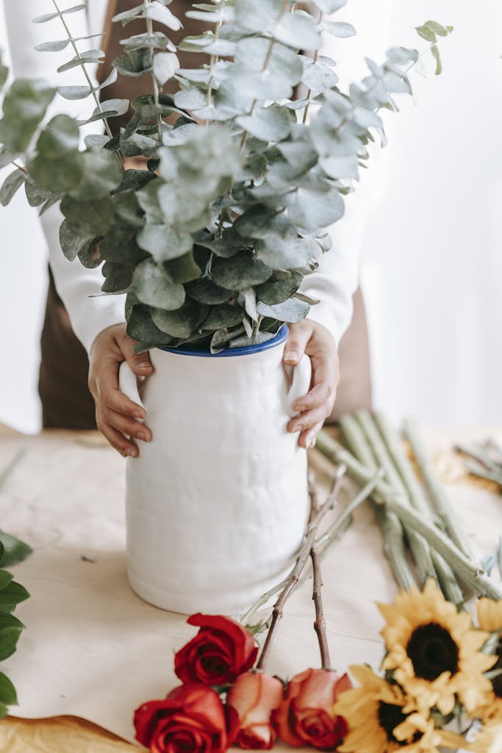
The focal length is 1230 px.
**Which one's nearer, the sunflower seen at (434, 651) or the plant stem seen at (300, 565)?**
The sunflower

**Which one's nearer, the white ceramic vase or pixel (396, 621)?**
Pixel (396, 621)

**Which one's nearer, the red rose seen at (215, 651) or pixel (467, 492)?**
The red rose seen at (215, 651)

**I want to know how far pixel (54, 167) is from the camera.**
Roughly 88.5 centimetres

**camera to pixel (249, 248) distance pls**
Roughly 100.9 centimetres

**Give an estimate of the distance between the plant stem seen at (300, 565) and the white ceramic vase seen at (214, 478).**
Roughly 12.4 centimetres

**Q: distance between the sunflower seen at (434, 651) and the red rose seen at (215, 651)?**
Roughly 17.5 centimetres

